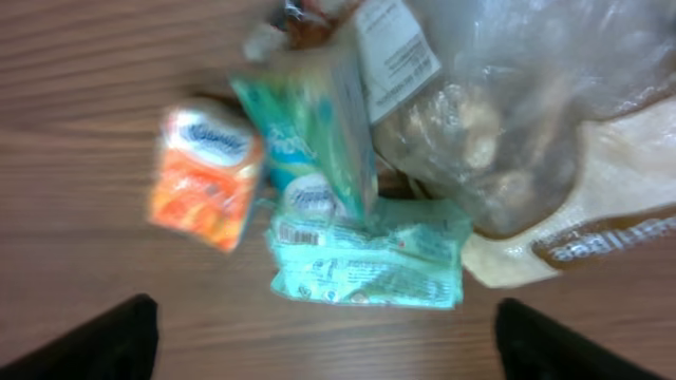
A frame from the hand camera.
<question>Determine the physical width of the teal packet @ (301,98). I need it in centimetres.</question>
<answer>Probably around 4.8 centimetres.</answer>
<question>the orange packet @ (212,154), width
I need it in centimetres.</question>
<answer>Around 5.1 centimetres, I'd say.</answer>
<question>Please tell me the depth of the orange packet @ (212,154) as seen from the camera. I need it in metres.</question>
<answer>Its depth is about 0.169 metres.</answer>
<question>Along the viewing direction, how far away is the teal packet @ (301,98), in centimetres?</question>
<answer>That's 13.0 centimetres.</answer>
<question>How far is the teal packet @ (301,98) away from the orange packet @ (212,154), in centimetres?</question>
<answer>Around 6.5 centimetres, point to point.</answer>
